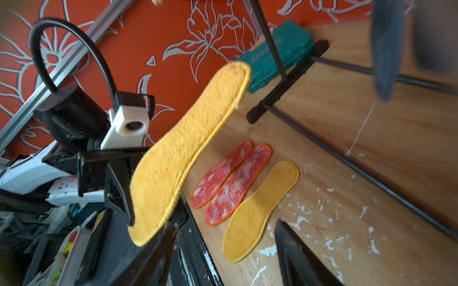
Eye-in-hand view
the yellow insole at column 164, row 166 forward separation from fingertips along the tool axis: 3.2in
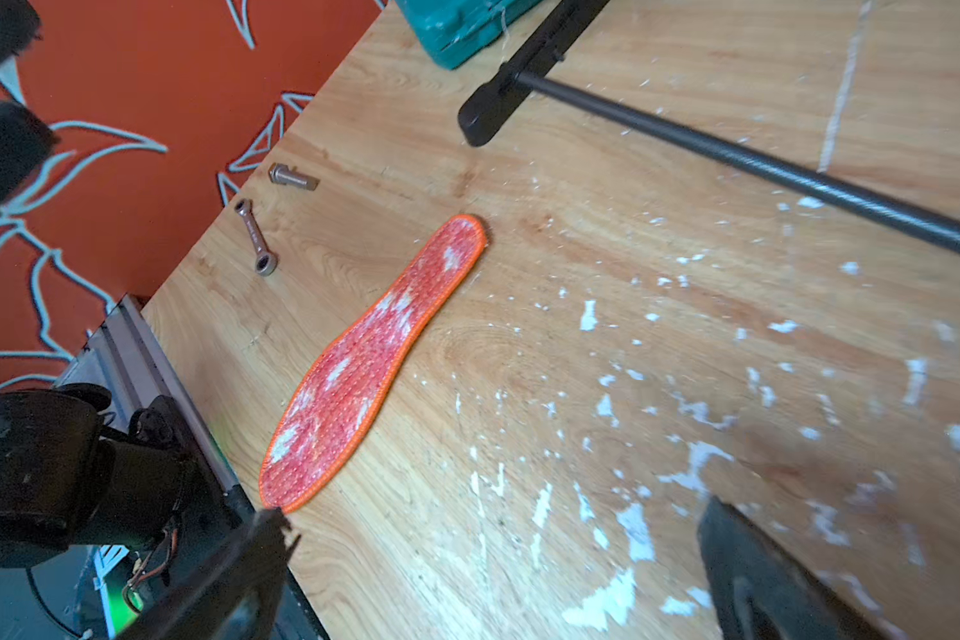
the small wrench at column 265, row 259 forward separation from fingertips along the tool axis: 13.3in
